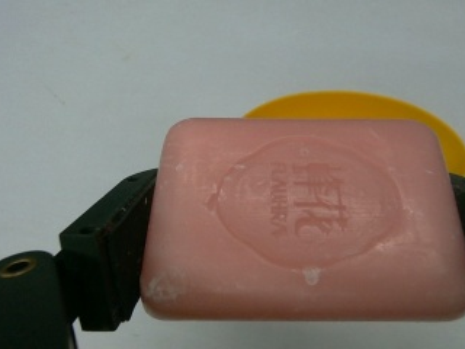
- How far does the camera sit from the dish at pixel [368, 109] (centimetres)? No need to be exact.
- 18 cm
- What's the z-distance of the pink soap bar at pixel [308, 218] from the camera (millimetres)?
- 73 mm
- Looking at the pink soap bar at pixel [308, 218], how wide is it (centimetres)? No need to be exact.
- 5 cm
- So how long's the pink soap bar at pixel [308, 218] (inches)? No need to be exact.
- 3 in
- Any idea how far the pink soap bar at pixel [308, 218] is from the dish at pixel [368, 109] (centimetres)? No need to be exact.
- 13 cm
